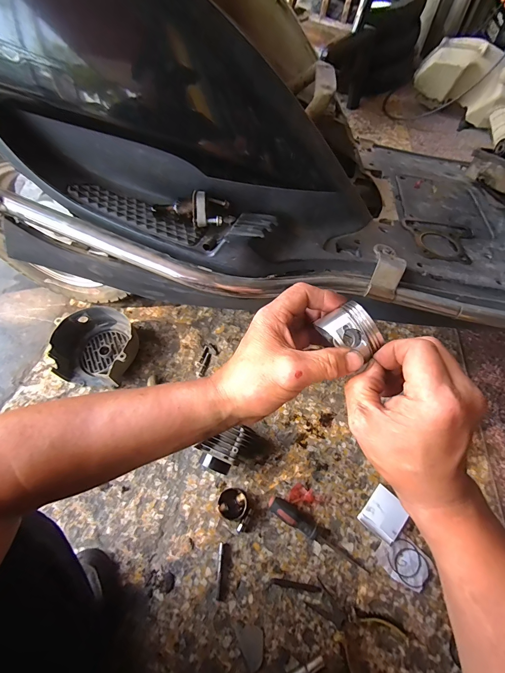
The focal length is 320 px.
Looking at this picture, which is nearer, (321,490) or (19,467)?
(19,467)

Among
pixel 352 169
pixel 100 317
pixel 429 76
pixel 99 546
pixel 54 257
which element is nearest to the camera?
pixel 54 257

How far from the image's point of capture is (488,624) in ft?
0.632

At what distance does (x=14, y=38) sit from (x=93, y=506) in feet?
2.561

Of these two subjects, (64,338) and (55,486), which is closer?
(55,486)

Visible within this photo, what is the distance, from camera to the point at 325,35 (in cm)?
103.4

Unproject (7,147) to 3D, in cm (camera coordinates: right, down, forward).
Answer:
(-23.1, -17.9, 29.9)

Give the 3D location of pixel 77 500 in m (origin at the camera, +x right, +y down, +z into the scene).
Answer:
(-0.330, 0.308, 0.597)

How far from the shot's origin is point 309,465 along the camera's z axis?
618mm

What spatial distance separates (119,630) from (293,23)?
1015 mm

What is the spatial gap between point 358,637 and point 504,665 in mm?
417

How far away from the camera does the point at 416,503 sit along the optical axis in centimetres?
21.8

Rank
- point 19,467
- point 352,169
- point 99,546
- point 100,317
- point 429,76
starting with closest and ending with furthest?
point 19,467 < point 99,546 < point 352,169 < point 100,317 < point 429,76

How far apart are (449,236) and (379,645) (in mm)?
640

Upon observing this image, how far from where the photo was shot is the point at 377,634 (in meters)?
0.500

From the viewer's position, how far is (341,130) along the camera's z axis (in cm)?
56.5

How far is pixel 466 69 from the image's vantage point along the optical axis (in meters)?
0.937

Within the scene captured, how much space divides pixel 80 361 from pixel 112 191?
0.488 meters

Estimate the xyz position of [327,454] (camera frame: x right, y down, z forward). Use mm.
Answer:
(148, 232, 625)

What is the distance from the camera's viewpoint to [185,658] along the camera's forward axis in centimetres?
49.1

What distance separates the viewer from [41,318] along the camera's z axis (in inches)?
30.53

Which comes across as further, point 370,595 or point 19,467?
point 370,595

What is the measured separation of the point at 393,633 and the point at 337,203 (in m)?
0.656
